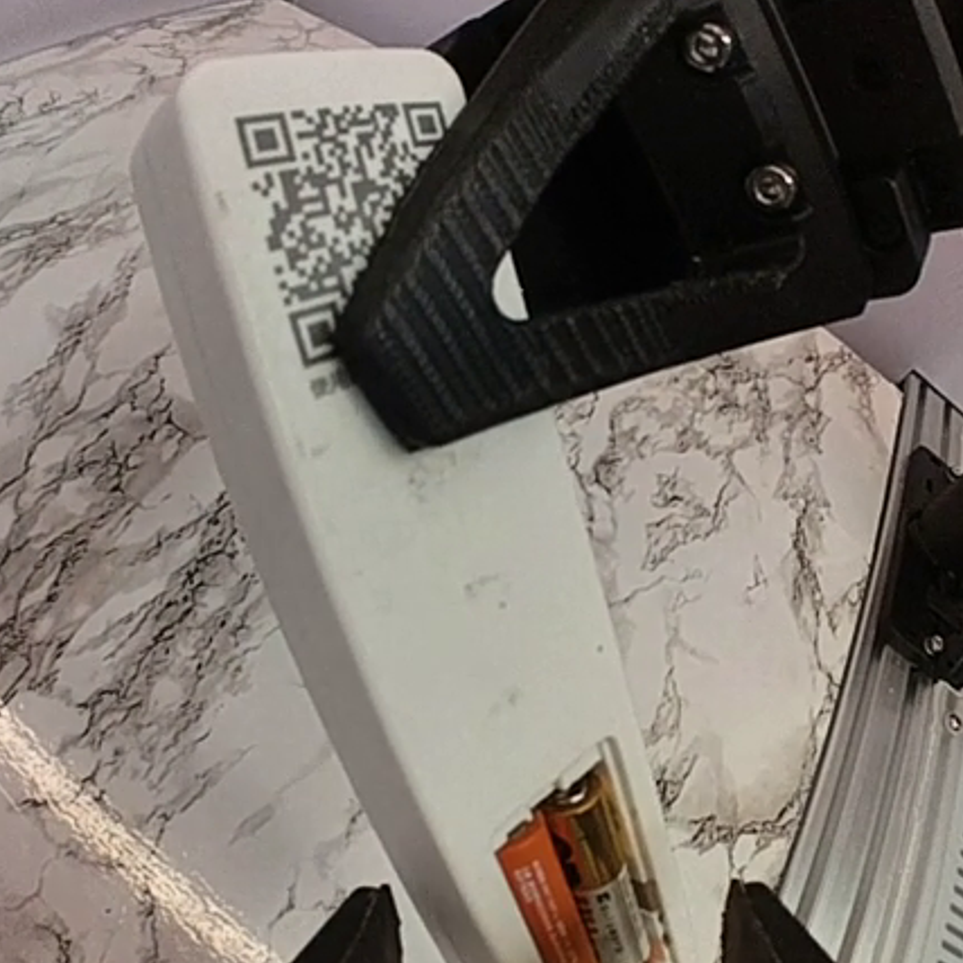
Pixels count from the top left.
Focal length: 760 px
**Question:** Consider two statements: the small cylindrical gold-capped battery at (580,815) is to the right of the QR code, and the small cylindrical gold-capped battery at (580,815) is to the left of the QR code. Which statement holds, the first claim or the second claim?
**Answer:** The first claim.

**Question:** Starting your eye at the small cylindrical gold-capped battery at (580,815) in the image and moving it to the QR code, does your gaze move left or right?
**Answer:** Left.

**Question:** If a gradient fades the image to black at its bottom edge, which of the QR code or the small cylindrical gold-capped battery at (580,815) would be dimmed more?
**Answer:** The small cylindrical gold-capped battery.

